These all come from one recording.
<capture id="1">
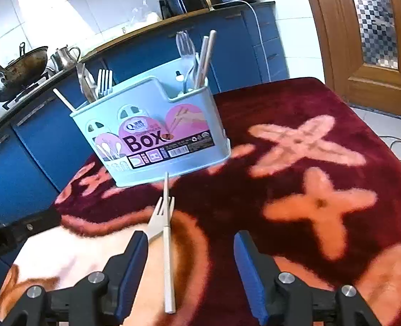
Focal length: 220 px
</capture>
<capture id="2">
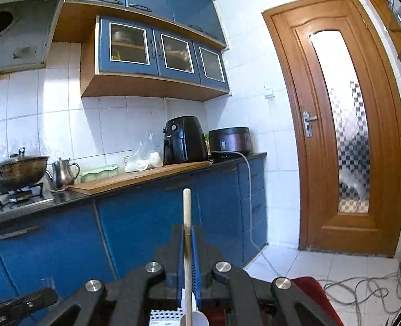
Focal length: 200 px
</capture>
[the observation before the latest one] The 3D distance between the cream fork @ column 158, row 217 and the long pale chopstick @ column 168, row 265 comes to 68 millimetres.
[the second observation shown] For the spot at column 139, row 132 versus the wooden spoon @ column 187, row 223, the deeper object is the spot at column 139, row 132.
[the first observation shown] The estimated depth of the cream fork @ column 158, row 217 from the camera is 238 millimetres.
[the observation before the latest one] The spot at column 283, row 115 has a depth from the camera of 345 millimetres.
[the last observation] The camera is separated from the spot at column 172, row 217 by 788 millimetres.
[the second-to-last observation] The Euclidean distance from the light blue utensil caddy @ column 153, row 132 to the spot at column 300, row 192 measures 185 millimetres.
